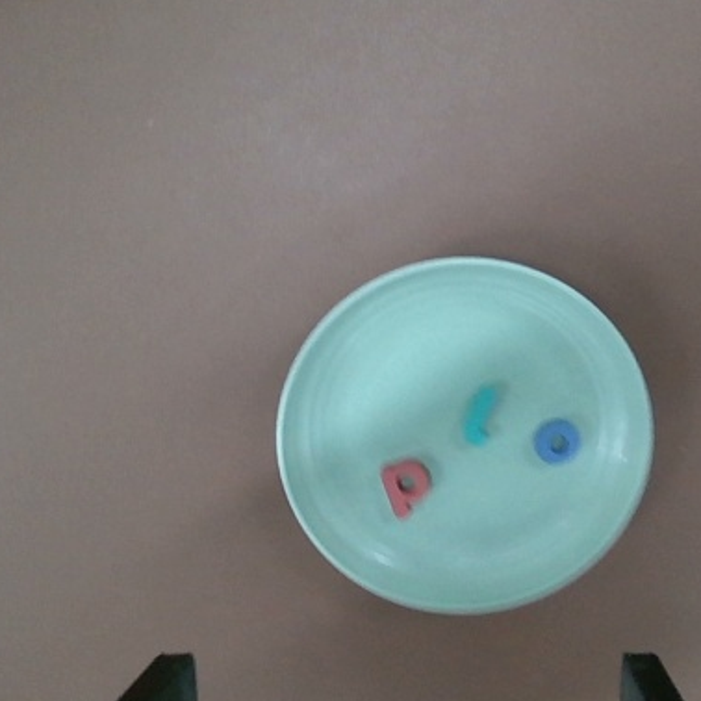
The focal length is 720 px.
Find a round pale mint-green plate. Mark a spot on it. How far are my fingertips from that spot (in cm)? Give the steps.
Where the fingertips would meet: at (411, 669), depth ≈ 16.4 cm
Round pale mint-green plate: at (386, 379), depth ≈ 38.5 cm
Forward = object depth − fingertip depth = 38.5 − 16.4 = 22.1 cm
Right of the fingertips ≈ -2.7 cm
Down from the fingertips ≈ -7.2 cm
Distance = √(forward² + right² + down²) = √(22.1² + (-2.7)² + (-7.2)²) = 23.4 cm
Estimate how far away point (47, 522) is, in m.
0.401
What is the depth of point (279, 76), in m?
0.346
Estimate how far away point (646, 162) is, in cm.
36.7
